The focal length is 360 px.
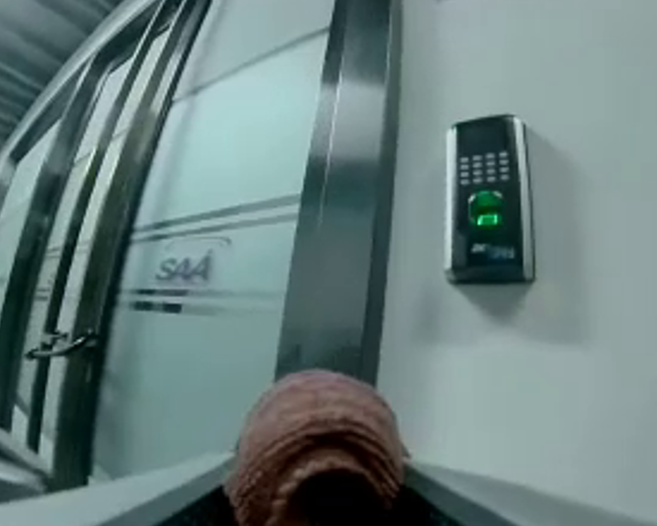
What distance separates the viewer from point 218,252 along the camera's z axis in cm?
68.8

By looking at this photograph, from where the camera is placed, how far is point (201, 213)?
756mm

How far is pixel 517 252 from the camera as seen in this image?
1.044ft

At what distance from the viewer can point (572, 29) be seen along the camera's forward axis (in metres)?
0.381

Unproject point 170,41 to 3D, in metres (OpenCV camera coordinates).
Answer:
(-0.512, -0.731, 1.031)

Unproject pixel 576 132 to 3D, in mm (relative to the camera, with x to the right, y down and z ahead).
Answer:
(276, -146, 348)

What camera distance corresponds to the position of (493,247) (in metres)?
0.330

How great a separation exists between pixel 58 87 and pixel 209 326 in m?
2.929

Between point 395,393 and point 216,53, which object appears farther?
point 216,53

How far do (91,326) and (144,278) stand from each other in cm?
20.5

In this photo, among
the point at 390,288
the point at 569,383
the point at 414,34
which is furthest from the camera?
the point at 414,34

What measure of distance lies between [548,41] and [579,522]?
1.772ft

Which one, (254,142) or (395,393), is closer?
(395,393)

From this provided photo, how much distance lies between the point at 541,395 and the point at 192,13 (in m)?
1.509

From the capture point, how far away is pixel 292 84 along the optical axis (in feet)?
2.402

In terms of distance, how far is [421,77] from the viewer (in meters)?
0.486

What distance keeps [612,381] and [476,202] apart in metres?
0.213

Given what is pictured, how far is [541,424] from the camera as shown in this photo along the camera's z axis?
11.30 inches

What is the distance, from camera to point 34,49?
8.132 ft

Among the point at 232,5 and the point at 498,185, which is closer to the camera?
the point at 498,185

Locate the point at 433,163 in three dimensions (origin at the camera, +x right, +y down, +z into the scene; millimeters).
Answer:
(130, -123, 434)

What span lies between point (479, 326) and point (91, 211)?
43.26 inches

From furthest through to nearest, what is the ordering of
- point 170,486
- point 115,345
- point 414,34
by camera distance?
point 115,345 → point 414,34 → point 170,486
